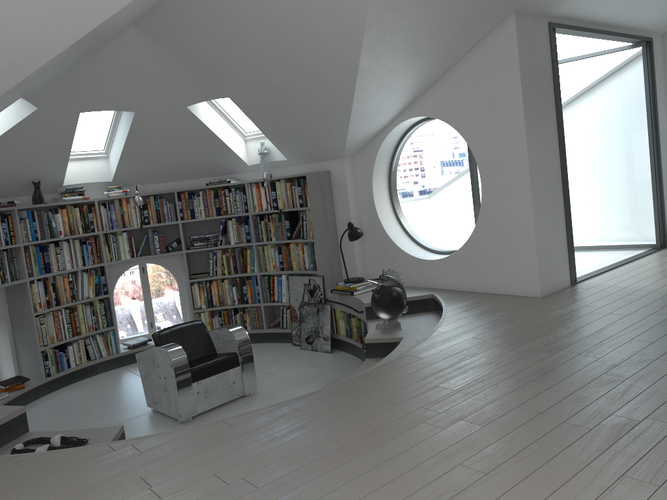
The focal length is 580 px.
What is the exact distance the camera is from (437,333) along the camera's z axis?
432 cm

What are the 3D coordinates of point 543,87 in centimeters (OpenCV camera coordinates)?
(186, -129, 511)

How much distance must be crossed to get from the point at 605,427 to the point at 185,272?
565cm

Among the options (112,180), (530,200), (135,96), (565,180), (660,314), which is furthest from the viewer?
(112,180)

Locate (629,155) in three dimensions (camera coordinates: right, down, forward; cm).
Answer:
(1336, -350, 2607)

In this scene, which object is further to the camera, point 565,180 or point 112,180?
point 112,180

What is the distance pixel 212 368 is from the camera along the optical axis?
5.19 metres

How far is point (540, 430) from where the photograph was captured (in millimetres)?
2580

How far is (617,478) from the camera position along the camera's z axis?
7.01 feet

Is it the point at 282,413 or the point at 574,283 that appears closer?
the point at 282,413

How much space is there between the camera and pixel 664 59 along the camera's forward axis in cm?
675

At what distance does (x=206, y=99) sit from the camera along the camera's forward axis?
6.19 metres

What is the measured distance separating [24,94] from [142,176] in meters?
2.49

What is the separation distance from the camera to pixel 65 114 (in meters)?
5.78

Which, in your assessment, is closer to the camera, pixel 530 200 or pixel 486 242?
pixel 530 200

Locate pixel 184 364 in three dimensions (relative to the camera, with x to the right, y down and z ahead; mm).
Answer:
(-1291, 1136, 4985)

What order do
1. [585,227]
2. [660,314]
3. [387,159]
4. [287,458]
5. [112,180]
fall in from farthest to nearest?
1. [585,227]
2. [112,180]
3. [387,159]
4. [660,314]
5. [287,458]

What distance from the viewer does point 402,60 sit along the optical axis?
492 centimetres

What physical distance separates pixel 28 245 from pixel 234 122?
2688mm

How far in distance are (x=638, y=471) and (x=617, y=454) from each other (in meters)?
0.14

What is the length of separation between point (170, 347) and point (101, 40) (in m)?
2.61

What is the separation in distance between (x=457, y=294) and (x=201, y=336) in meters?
2.53

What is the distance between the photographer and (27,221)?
6.23m
